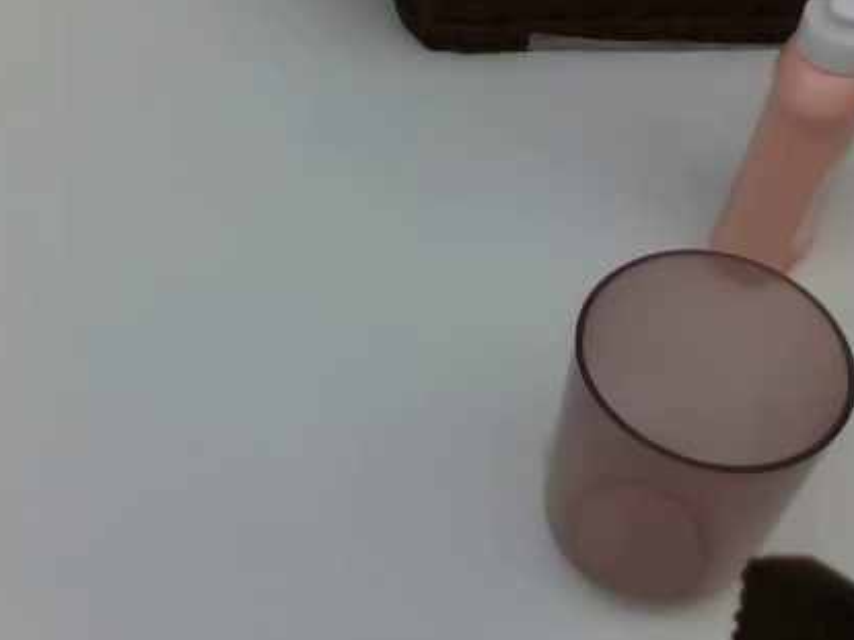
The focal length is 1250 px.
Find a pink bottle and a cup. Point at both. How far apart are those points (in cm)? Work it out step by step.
Pink bottle: at (805, 138), depth: about 40.8 cm
Cup: at (710, 414), depth: about 38.4 cm
Difference in the image plane: about 9.5 cm
Depth difference = 40.8 - 38.4 = 2.4 cm
Distance = sqrt(difference in the image plane^2 + depth difference^2) = sqrt(9.5^2 + 2.4^2) = 9.8 cm
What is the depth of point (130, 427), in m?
0.429
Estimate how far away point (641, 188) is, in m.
0.495
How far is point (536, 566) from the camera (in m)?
0.391
